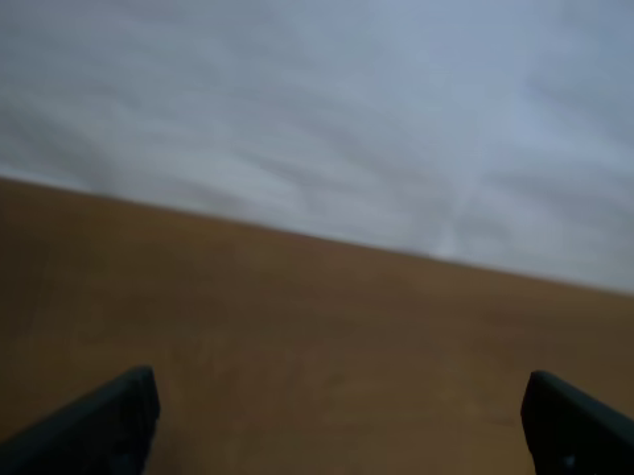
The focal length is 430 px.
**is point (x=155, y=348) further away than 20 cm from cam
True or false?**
true

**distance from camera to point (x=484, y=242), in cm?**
Somewhere near 70.2 cm.

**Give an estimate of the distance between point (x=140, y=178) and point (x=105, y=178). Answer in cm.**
About 5.2 cm.

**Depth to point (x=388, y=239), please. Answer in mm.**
Maybe 705 mm.

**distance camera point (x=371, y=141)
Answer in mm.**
Somewhere near 600 mm.

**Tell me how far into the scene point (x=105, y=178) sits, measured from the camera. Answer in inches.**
About 25.3 in.

